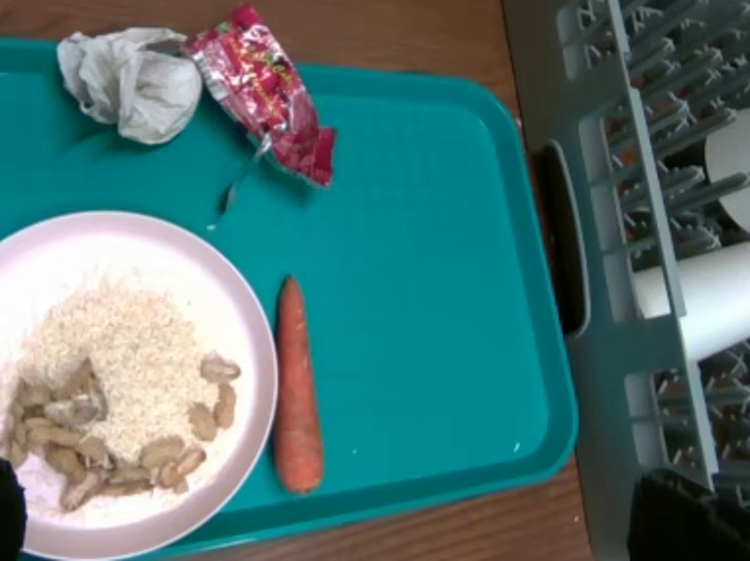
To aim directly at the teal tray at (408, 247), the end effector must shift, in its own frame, down.
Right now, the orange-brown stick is 28.5 cm from the gripper tips.
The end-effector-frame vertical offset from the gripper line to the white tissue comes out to 0.6 cm up.
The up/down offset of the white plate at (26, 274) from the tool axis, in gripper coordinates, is 8.6 cm down.
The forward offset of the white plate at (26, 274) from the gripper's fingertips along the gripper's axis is 24.2 cm.
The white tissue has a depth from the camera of 35.8 cm.
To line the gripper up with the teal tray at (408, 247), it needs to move 5.7 cm to the right.
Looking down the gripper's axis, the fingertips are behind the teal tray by 35.0 cm.
